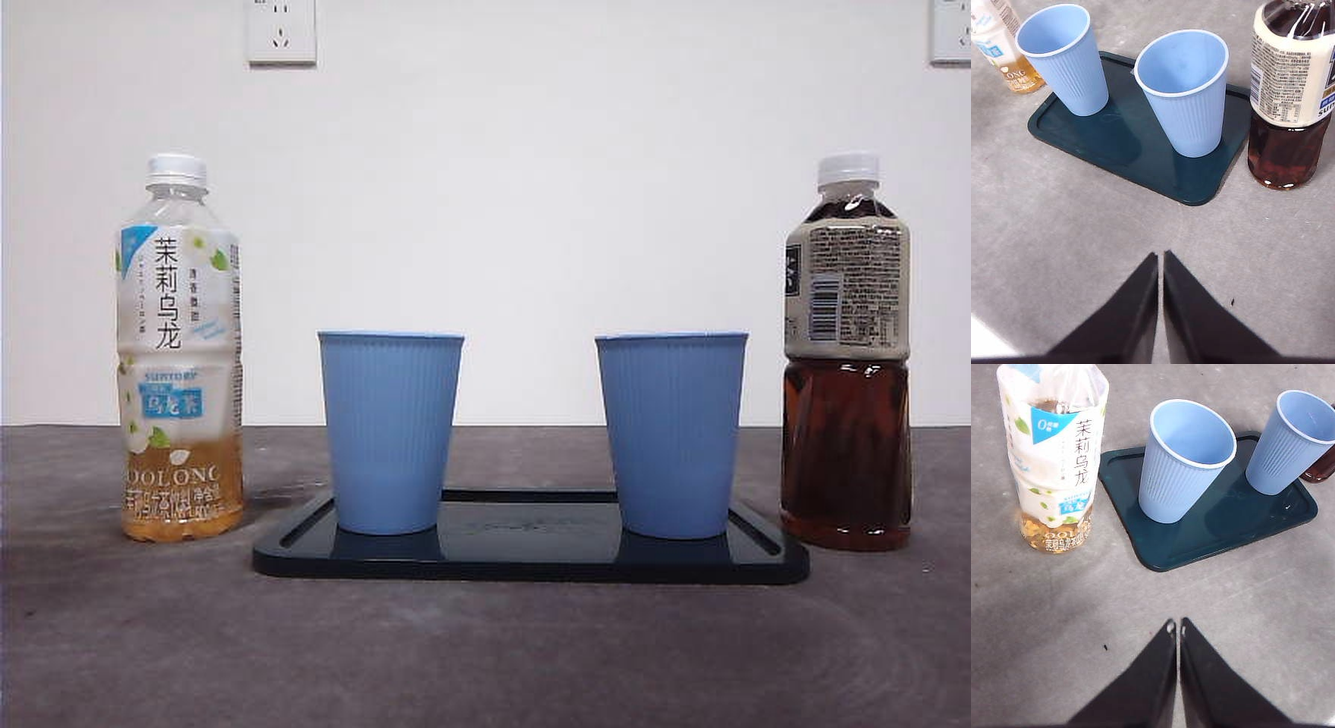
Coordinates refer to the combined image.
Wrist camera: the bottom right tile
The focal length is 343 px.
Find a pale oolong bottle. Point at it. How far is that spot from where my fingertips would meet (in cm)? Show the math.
Where the fingertips would meet: at (1181, 629), depth ≈ 12.3 cm
Pale oolong bottle: at (1054, 455), depth ≈ 21.7 cm
Ahead = object depth − fingertip depth = 21.7 − 12.3 = 9.4 cm
Right of the fingertips ≈ -7.9 cm
Down from the fingertips ≈ -8.7 cm
Straight-line distance = √(ahead² + right² + down²) = √(9.4² + (-7.9)² + (-8.7)²) = 15.0 cm
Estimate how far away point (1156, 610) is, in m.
0.332
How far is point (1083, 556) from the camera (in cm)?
33.7
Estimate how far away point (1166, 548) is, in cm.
36.5
